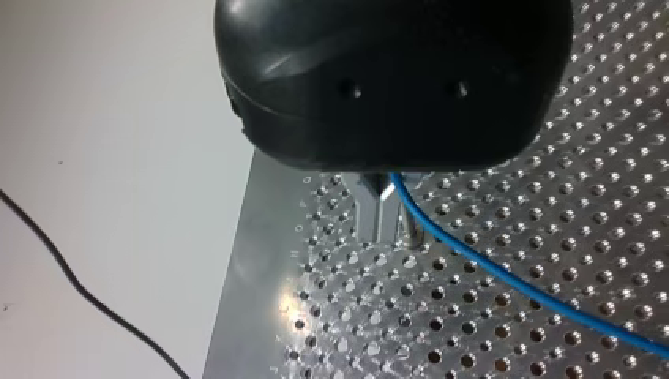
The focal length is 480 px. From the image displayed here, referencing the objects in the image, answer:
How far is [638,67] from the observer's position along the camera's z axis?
13.84 inches

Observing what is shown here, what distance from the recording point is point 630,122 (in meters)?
0.336

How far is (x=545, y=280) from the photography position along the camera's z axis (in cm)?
30.5

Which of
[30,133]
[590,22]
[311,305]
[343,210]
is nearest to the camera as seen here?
[311,305]

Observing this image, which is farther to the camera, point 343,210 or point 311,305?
point 343,210

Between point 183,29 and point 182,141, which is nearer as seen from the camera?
point 182,141

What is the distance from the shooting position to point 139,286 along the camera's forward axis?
1.197ft

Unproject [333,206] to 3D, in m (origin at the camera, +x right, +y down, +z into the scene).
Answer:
(-0.004, 0.005, 0.358)

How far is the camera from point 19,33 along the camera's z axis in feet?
1.695

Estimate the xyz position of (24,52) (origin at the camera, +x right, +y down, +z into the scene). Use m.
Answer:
(-0.328, -0.154, 0.502)

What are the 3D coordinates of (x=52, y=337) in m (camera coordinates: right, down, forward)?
(-0.216, 0.104, 0.363)

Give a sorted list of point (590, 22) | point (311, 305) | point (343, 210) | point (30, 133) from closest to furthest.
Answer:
point (311, 305)
point (343, 210)
point (590, 22)
point (30, 133)

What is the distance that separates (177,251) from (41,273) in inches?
4.65

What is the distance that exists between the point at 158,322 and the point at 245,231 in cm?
9.0

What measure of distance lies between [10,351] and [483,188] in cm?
37.3

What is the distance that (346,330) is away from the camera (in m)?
0.319

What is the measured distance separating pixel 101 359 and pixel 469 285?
0.871 ft

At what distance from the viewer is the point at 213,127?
16.27 inches

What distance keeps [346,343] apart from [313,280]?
1.92 inches

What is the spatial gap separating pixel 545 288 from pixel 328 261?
142 millimetres

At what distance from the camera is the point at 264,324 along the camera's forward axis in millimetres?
331

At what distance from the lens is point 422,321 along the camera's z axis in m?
0.311
